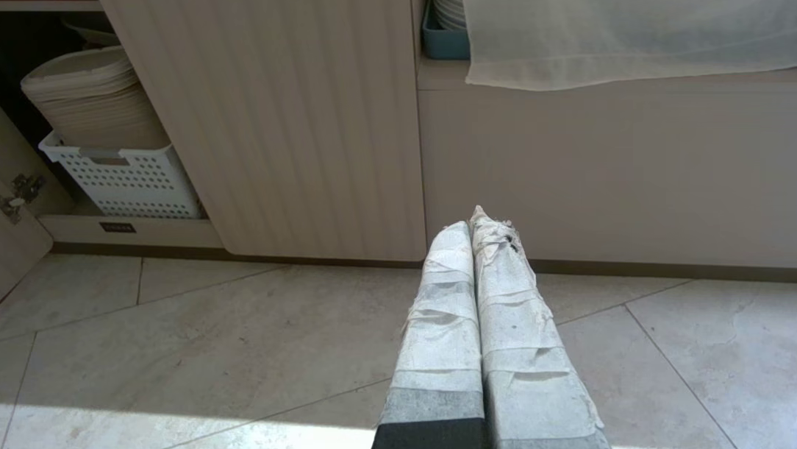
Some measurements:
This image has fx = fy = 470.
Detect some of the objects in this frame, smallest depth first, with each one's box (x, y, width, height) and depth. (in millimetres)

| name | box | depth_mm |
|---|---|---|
| beige stacked container | [21, 46, 149, 103] | 776 |
| white plastic basket | [38, 131, 164, 88] | 882 |

